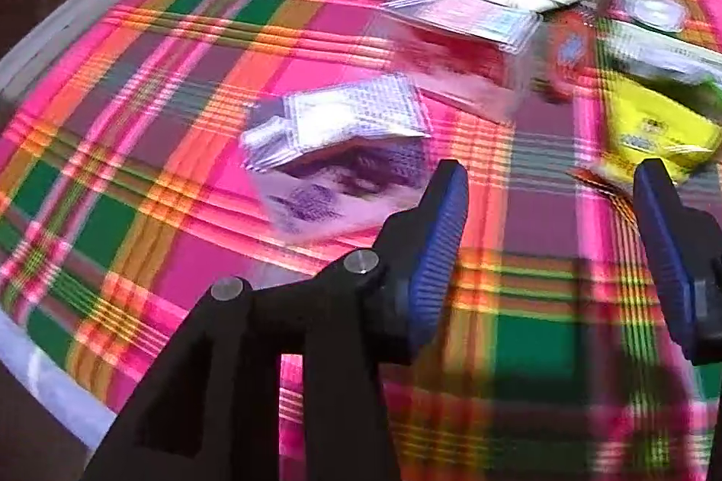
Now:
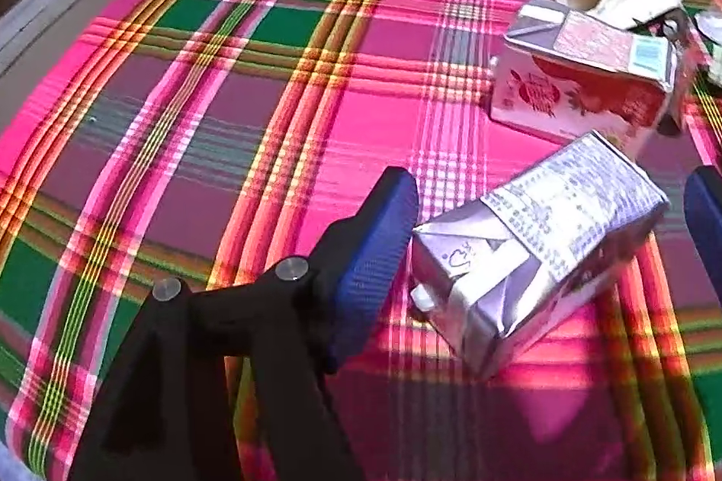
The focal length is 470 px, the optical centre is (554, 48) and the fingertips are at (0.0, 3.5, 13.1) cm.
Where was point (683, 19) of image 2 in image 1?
[605, 0]
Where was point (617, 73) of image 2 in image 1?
[469, 36]
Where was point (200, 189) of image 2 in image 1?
[167, 123]
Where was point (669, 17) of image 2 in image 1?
[592, 0]
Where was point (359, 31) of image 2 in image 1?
[314, 13]
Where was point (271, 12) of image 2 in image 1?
out of view
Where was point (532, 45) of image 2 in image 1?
[405, 15]
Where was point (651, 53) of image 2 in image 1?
[508, 21]
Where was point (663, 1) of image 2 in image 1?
out of view
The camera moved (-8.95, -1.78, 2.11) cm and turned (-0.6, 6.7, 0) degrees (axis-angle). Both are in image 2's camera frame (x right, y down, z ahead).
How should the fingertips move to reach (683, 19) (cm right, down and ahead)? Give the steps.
In image 1: (605, 0)
Lens distortion: small
With the camera's turn undone = (605, 0) rotated by (0.6, -6.7, 0) degrees = (550, -5)
Disparity in x = 550 - 683 = -133 px
Pixels from centre = 550 - 554 = -4 px
Depth = (focal length * move right - pixels from centre * move ahead) / disparity = (470 * (-8.95) - (-4) * 2.11) / (-133) = (-4206.5 - (-8.44)) / (-133) = -4198.06 / (-133) = 31.6 cm
Right of the camera ≈ 9.0 cm
Down from the camera ≈ -2.0 cm
Offset = (right, down, depth) - fingertips = (9.0, -2.0, 31.6) - (0.0, 3.5, 13.1) = (9.0, -5.5, 18.5) cm
Between the fingers? no
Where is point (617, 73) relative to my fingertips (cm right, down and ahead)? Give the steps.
In image 1: (469, 36)
Lens distortion: small
With the camera's turn undone = (469, 36) rotated by (0.6, -6.7, 0) degrees = (411, 31)
Disparity in x = 411 - 617 = -206 px
Pixels from centre = 411 - 554 = -143 px
Depth = (focal length * move right - pixels from centre * move ahead) / disparity = (470 * (-8.95) - (-143) * 2.11) / (-206) = (-4206.5 - (-301.73)) / (-206) = -3904.77 / (-206) = 19.0 cm
Right of the camera = (x - centre x) * depth / focal length = (617 - 554) * 19.0 / 470 = 2.5 cm
Down from the camera = (y - centre y) * depth / focal length = (73 - 48) * 19.0 / 470 = 1.0 cm
Offset = (right, down, depth) - fingertips = (2.5, 1.0, 19.0) - (0.0, 3.5, 13.1) = (2.5, -2.5, 5.9) cm
Between the fingers? no
